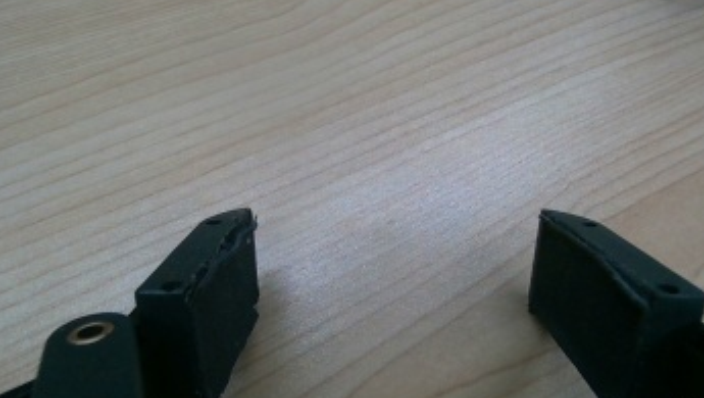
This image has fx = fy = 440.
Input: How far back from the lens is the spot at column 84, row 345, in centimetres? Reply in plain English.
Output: From the viewpoint of this photo, the spot at column 84, row 345 is 6.0cm away.
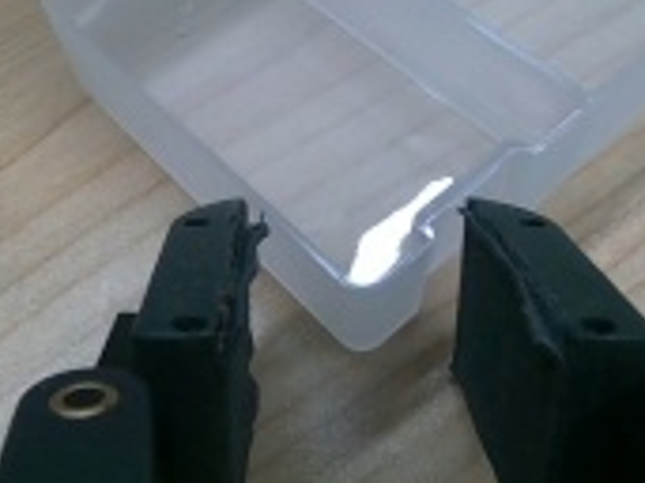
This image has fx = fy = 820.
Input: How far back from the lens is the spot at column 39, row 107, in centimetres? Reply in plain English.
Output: From the viewpoint of this photo, the spot at column 39, row 107 is 13.6cm away.
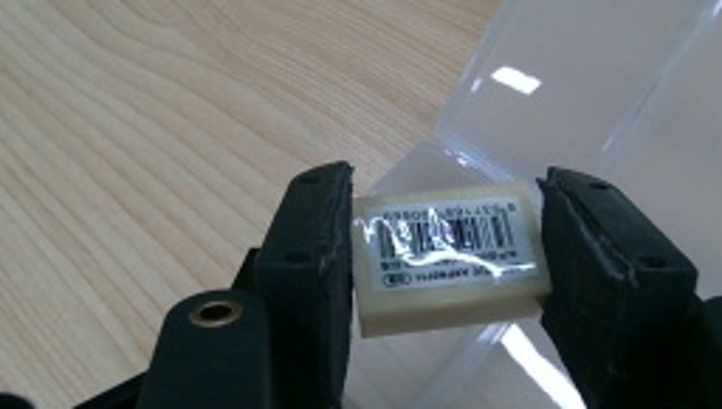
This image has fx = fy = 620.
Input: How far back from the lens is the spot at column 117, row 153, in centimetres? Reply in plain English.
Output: From the viewpoint of this photo, the spot at column 117, row 153 is 19.3cm away.
